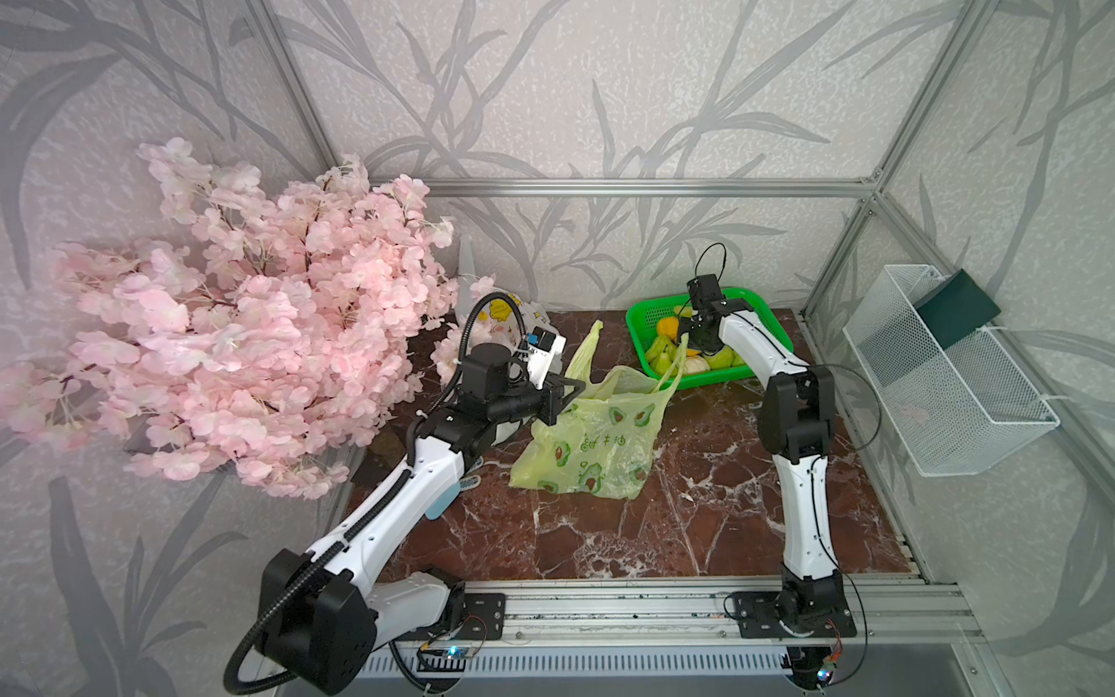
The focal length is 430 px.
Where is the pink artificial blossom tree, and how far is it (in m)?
(267, 334), 0.423 m
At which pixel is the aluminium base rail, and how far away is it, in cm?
(651, 631), 73.9 cm
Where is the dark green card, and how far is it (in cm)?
(952, 311), 74.4 cm
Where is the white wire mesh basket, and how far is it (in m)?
(965, 415), 0.624 m
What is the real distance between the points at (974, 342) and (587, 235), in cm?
79.3
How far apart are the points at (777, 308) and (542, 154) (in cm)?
80.7
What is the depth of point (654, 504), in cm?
88.3
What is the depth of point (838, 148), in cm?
91.7
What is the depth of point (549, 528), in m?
0.853
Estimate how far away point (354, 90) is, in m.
0.822
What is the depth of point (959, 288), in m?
0.733
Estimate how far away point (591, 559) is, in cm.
81.6
